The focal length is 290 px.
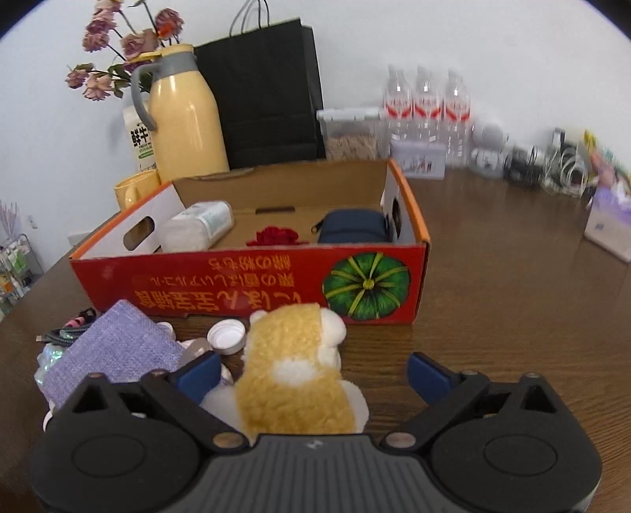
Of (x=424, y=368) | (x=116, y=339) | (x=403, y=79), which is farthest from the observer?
(x=403, y=79)

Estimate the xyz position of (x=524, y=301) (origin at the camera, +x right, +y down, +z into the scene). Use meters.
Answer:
(0.191, 0.015, 0.220)

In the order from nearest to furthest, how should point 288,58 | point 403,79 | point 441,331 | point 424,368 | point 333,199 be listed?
point 424,368, point 441,331, point 333,199, point 288,58, point 403,79

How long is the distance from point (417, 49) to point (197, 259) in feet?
2.032

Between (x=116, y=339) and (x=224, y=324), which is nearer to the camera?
(x=116, y=339)

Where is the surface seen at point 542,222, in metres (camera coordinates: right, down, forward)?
(0.343, -0.094, 0.341)

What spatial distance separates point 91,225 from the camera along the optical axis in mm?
934

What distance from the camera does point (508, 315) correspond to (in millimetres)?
210

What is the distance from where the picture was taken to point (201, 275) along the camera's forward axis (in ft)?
0.676

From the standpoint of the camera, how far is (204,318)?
0.789ft

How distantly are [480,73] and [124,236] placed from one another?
73.1 centimetres

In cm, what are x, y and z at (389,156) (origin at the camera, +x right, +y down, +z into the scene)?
(14.5, -25.5, 53.6)

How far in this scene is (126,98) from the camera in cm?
57.6

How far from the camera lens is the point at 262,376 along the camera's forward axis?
11.4 centimetres

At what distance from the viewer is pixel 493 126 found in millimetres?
466

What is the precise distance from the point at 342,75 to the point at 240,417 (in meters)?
0.663

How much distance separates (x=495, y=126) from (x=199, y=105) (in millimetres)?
584

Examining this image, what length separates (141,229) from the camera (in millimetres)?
347

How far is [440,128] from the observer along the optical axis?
1.655 feet

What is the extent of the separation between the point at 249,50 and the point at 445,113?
415 mm

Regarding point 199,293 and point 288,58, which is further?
point 288,58

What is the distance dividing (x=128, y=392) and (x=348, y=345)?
0.158m

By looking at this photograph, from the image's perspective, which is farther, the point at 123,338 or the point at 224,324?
the point at 224,324
